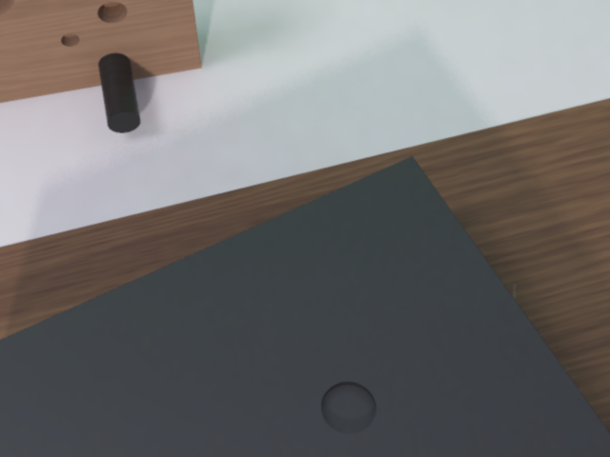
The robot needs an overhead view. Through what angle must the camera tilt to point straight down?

Roughly 31°

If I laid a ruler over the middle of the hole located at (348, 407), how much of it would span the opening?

Roughly 0.02 m

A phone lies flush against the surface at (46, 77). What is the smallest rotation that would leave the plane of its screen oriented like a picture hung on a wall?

Roughly 0°

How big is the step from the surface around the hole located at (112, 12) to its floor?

Roughly 0.01 m

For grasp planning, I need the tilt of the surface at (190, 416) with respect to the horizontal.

Roughly 0°

